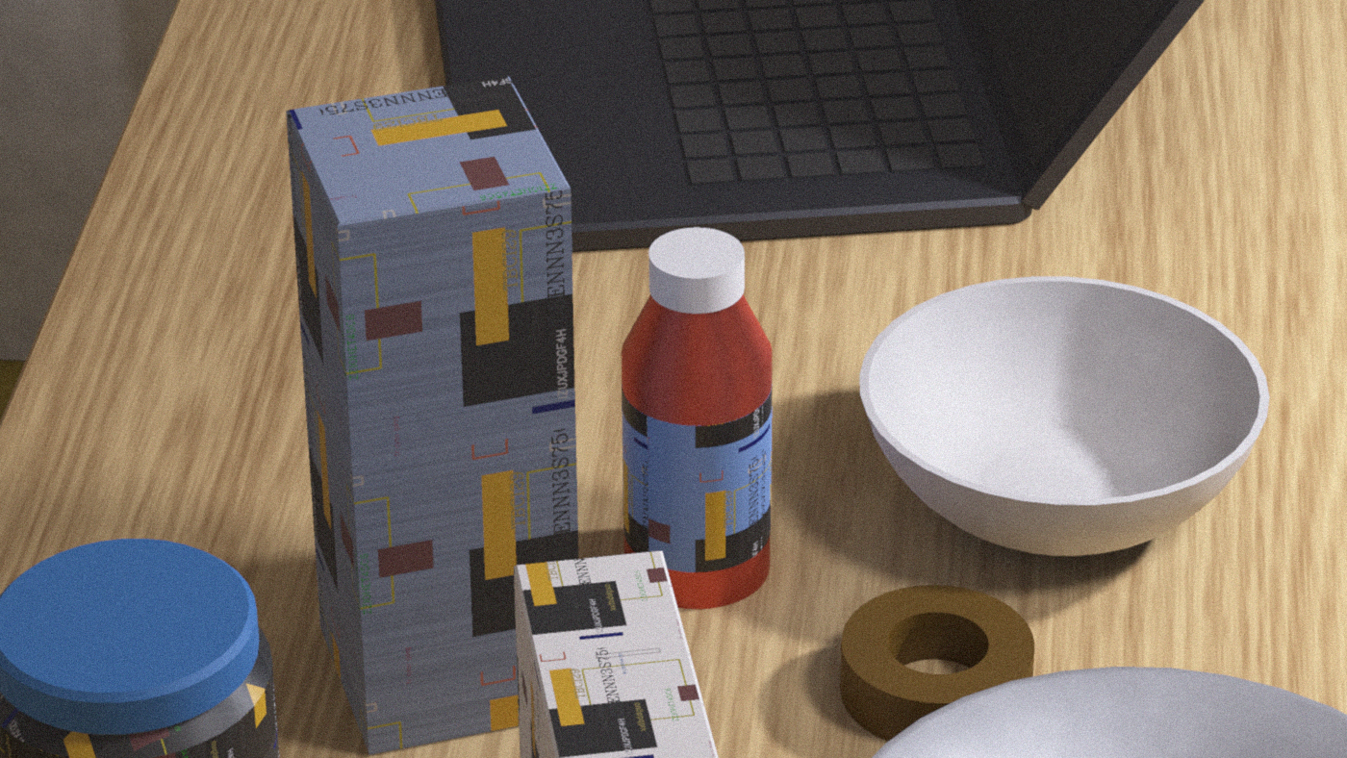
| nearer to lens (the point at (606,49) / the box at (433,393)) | box at (433,393) |
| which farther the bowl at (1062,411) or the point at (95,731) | bowl at (1062,411) |
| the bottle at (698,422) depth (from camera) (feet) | 4.2 |
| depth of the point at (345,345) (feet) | 3.9 |
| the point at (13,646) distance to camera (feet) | 3.7 |
